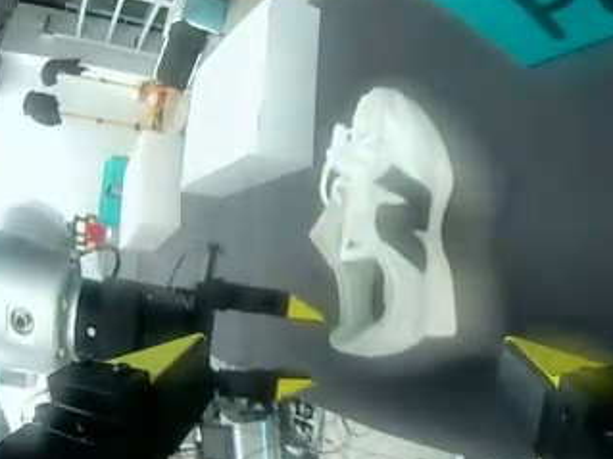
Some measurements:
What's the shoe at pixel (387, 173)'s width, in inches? About 4.9 in
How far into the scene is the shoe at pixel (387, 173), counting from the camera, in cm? About 40.0 cm
